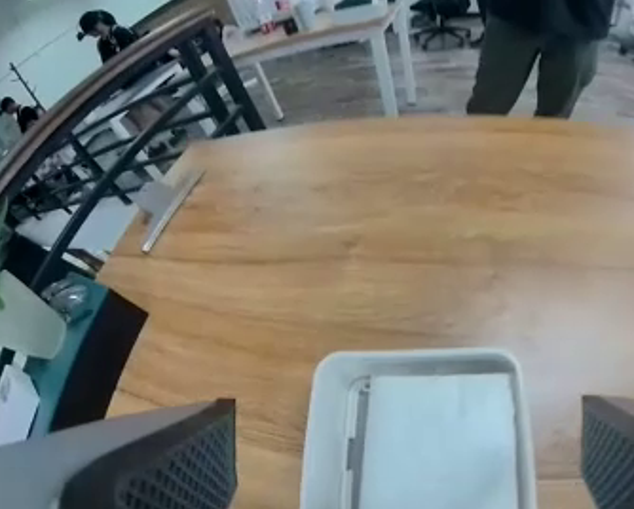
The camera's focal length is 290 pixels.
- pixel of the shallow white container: (x=321, y=439)
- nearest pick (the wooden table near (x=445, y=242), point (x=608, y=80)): The wooden table near (x=445, y=242)
